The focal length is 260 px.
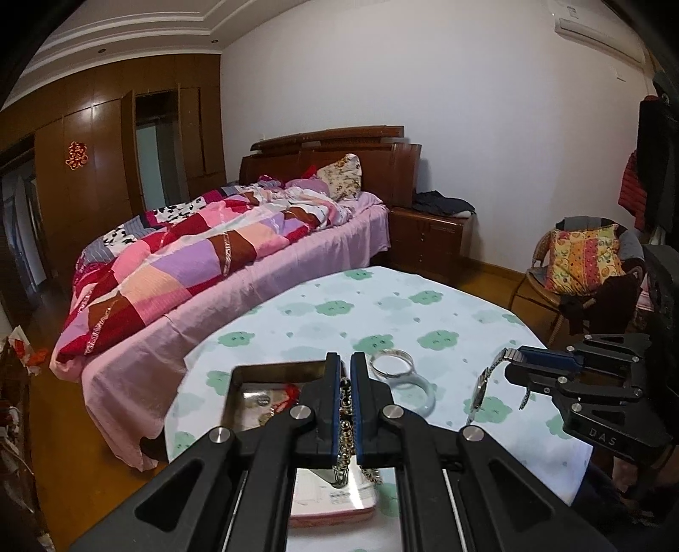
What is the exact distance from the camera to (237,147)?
111.06 inches

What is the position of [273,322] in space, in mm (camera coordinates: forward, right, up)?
(463, -126, -53)

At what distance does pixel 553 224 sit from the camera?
1368 millimetres

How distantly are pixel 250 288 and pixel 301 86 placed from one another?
224.9 cm

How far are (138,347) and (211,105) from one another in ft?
11.442

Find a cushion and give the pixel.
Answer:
(582,263)

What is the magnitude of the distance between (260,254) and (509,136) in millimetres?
1781

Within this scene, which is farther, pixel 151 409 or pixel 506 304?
pixel 506 304

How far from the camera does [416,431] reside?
0.068 meters

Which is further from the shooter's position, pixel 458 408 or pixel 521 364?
pixel 458 408

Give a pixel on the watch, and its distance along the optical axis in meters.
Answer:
(482,387), 0.177 meters

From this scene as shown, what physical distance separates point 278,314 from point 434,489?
18.00 inches

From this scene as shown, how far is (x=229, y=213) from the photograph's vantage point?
1267 millimetres

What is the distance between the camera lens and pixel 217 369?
35.7 centimetres

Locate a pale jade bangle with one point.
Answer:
(414,393)

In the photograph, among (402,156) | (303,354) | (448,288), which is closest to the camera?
(303,354)

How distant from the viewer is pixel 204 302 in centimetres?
83.5

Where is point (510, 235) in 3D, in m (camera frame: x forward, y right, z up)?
(1.610, 1.244, 0.419)

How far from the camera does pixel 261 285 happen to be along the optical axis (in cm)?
101.4

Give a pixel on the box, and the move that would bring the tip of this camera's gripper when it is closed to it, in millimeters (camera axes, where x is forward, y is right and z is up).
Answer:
[272,370], offset (195, -92, -67)

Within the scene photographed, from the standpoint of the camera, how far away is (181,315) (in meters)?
0.763

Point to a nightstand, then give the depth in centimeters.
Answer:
[429,238], 162.4 centimeters
